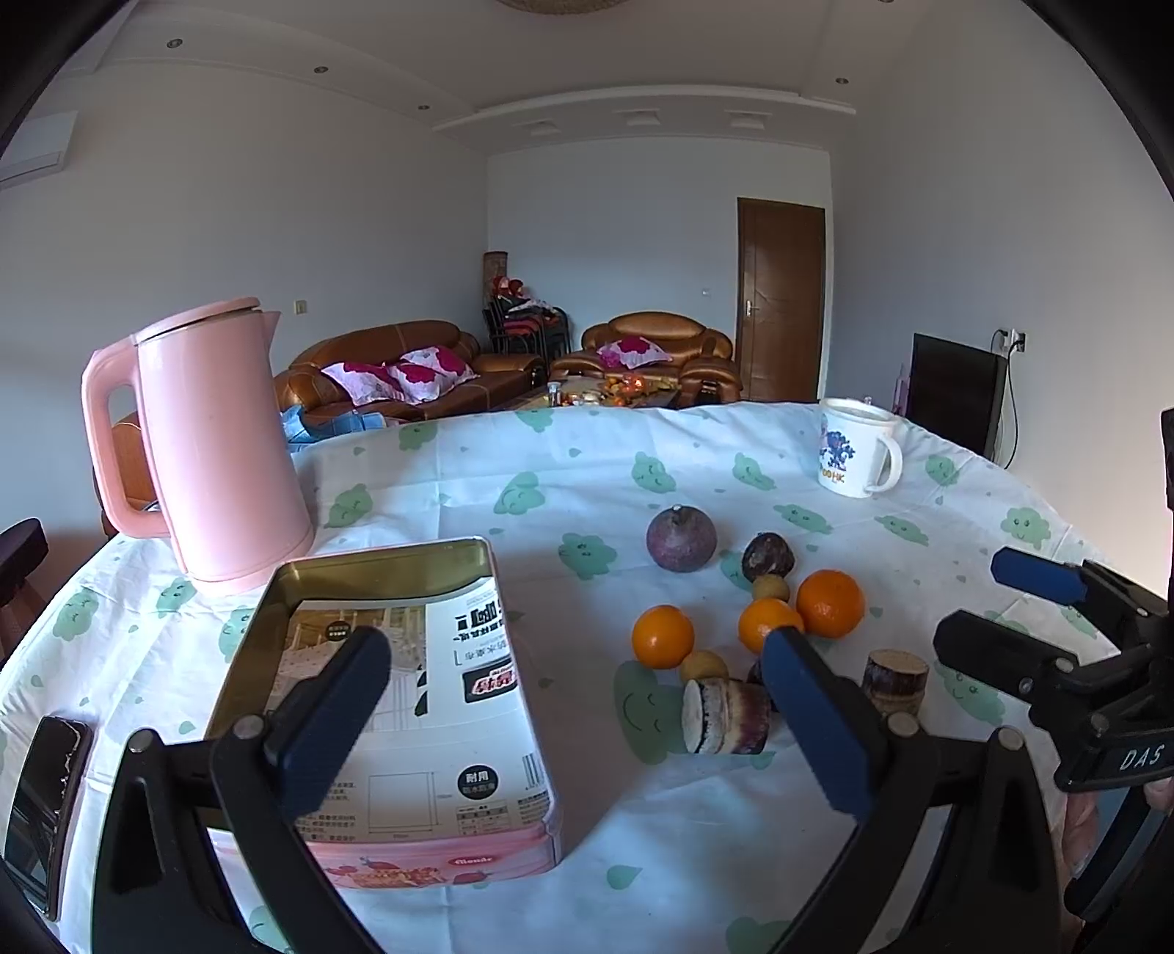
- With the origin at the pink kettle and x increasing to the left in the image, is the white mug's x coordinate positive or negative?
- negative
- In a horizontally mirrored copy of this shot, the pink kettle sits on which side of the dark brown fruit seen at (682,538), right or left?
- right
- If the image is split into two equal columns numbered 0 and 1 from the left, which holds the white mug, column 1 or column 0?
- column 1
